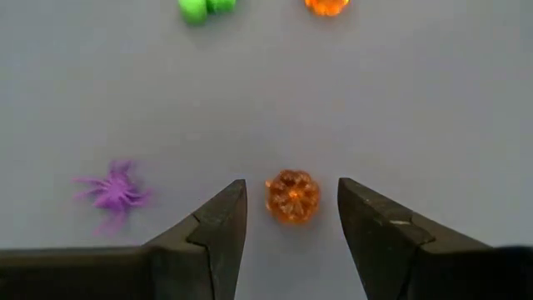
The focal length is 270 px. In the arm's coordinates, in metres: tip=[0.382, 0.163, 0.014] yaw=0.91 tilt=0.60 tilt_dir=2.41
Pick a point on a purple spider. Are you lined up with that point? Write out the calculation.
Purple spider: pixel (115, 192)
Where the gripper would land, going straight down: (289, 197)
Error right in the image: about -0.075 m
Error up in the image: about 0.001 m
Image right, in the arm's axes = (cos(yaw), sin(yaw)) = (cos(0.91), sin(0.91)) = (0.614, 0.790)
Image up, in the arm's axes = (-sin(yaw), cos(yaw)) = (-0.790, 0.614)
Move = error right * image right + error up * image up = -0.075 * (0.614, 0.790) + 0.001 * (-0.790, 0.614) = (-0.047, -0.059) m
Goal = tip + move = (0.382, 0.163) + (-0.047, -0.059) = (0.335, 0.104) m
Distance to move = sqrt((-0.047)^2 + (-0.059)^2) = 0.075 m
Lined up (within 0.02 m)? 0.075 >= 0.02, so no
